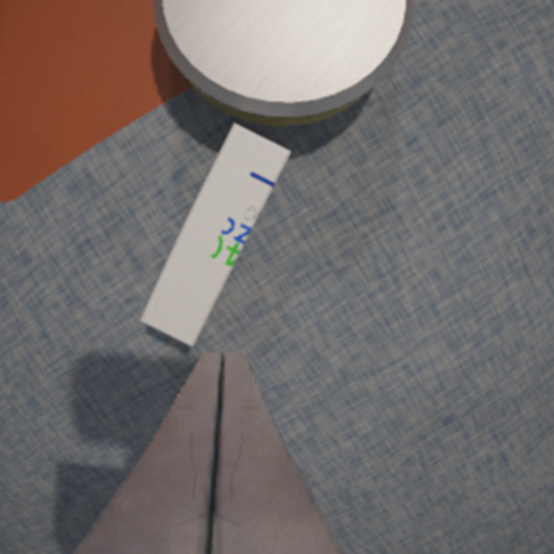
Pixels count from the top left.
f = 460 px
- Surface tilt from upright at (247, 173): 90°
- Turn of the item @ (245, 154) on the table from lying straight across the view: 63°
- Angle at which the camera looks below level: 77°
